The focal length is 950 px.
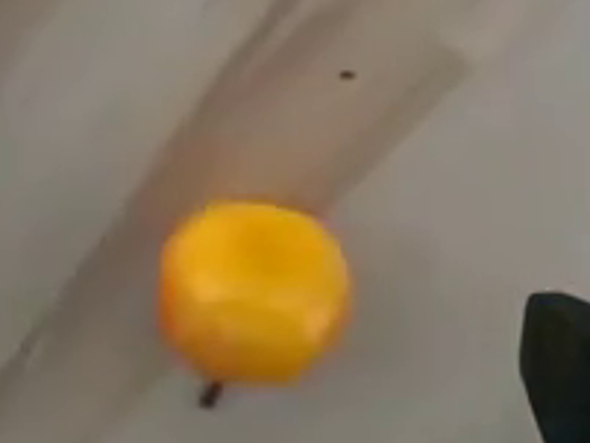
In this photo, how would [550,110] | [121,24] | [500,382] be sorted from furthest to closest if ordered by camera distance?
[500,382]
[550,110]
[121,24]

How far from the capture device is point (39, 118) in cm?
15.3

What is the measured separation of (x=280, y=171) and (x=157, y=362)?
0.144 ft

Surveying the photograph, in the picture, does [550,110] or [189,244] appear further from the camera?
[550,110]

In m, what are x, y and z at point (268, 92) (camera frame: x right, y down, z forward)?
(-0.005, -0.022, 0.160)

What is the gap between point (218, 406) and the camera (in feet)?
0.614

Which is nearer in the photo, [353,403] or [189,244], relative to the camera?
[189,244]

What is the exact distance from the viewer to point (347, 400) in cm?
19.3

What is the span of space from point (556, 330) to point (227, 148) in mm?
74

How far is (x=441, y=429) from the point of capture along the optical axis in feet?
0.662

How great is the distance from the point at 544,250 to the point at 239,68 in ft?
0.230

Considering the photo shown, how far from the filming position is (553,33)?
0.549 feet

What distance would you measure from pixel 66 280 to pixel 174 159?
3.0 cm

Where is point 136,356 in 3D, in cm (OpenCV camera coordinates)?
(-3.0, 2.5, 17.8)

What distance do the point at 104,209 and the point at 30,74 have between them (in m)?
0.027

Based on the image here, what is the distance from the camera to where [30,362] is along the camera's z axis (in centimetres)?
17.3

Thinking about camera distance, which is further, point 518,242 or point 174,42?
point 518,242

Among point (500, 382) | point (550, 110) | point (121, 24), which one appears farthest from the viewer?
point (500, 382)

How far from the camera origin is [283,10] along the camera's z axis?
0.507 feet

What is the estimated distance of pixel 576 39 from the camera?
0.169m

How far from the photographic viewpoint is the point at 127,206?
6.45 inches

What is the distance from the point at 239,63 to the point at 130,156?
0.024 meters

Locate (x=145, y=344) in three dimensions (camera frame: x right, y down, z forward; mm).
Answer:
(-28, 23, 177)
